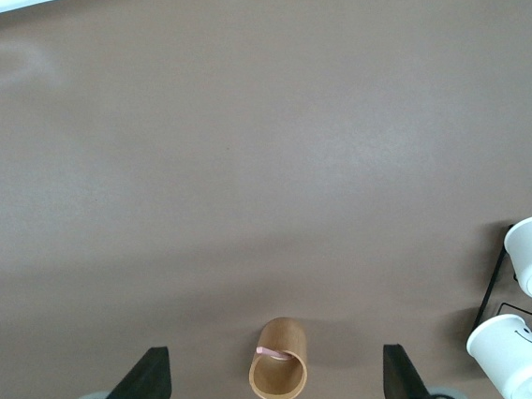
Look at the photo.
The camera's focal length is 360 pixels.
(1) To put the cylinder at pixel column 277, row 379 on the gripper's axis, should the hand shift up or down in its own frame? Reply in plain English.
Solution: Move down.
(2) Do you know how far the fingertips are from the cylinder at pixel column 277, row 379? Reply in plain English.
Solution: Distance from the fingertips to the cylinder at pixel column 277, row 379: 17.5 inches.
